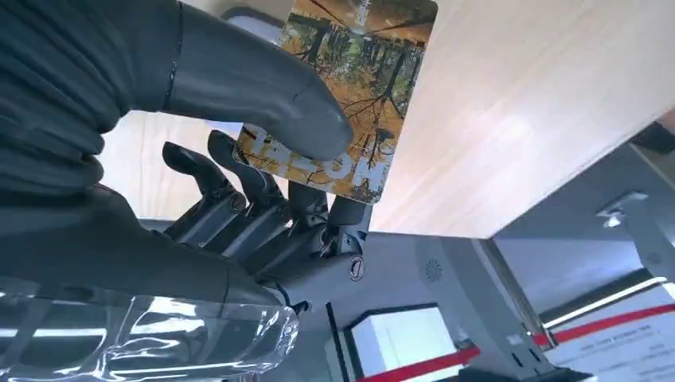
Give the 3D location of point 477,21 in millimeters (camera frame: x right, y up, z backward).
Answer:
(110, 136, -270)

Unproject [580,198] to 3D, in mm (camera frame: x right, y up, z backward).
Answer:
(1869, -33, -2625)

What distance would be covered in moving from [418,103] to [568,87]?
0.174m

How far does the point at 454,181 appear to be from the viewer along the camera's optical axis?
0.451m

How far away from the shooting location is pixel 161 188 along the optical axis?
12.71 inches

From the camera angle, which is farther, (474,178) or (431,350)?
(431,350)

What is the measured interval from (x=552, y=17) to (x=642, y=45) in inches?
5.28

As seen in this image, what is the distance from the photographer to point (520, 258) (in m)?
3.415

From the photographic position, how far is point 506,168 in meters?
0.459

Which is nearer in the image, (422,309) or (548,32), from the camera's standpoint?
(548,32)

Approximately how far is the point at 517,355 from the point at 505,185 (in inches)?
38.35

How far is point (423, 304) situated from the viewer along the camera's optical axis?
3.769 meters

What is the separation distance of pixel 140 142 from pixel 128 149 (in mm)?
12

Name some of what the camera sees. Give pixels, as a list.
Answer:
- autumn-forest card (351, 88)

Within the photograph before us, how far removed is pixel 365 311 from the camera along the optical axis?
11.232ft

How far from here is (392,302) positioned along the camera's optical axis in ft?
11.127

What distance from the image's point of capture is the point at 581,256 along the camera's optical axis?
153.69 inches

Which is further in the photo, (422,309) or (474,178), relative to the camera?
(422,309)
